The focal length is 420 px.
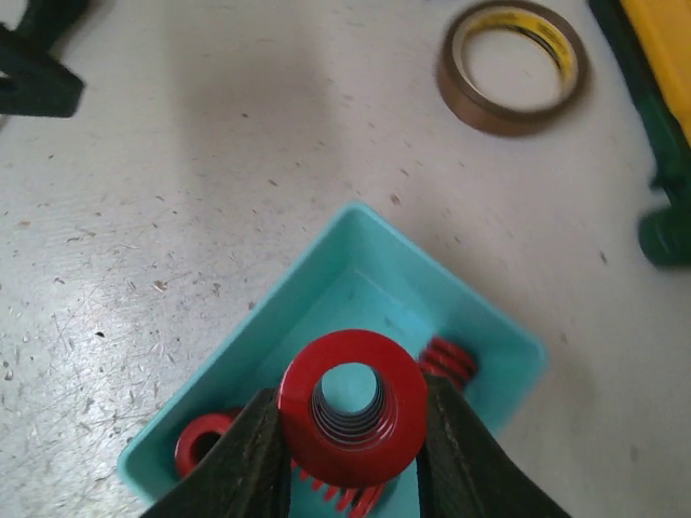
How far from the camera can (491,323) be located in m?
0.18

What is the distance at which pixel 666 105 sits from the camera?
10.33 inches

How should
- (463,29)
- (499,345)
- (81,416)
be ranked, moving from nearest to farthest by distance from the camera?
(499,345) → (81,416) → (463,29)

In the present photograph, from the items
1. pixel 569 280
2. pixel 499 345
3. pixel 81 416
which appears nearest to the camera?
pixel 499 345

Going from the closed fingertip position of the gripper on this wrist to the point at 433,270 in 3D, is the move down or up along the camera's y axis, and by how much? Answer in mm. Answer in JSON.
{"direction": "up", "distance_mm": 27}

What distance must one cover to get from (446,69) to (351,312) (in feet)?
0.55

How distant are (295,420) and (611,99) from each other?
313 mm

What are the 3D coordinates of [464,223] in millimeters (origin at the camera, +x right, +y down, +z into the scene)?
(75, -20, 257)

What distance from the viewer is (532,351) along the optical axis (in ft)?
0.57

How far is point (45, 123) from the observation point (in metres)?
0.26

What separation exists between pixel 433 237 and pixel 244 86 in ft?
0.52

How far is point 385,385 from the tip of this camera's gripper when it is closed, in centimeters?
1.1

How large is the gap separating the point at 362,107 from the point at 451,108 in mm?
59

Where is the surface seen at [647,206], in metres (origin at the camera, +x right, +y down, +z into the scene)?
(0.195, -0.032, 0.265)

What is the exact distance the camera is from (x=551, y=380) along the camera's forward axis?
0.23 m

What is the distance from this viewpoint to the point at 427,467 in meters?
0.08

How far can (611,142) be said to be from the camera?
27.6cm

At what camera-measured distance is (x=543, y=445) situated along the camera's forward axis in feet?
0.74

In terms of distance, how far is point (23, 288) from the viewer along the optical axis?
237 mm

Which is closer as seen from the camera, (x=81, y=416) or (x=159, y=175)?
(x=81, y=416)

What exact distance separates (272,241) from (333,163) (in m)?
0.06

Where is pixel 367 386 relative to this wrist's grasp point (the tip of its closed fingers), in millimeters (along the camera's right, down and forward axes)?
(13, 38, 134)

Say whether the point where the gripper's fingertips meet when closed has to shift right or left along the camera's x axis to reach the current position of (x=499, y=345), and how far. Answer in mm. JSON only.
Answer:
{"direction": "right", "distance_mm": 71}

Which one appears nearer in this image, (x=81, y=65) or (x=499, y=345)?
(x=499, y=345)

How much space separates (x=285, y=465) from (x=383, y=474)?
20 mm

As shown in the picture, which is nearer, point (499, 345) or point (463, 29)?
point (499, 345)

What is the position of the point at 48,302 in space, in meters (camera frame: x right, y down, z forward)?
(-0.167, 0.026, 0.235)
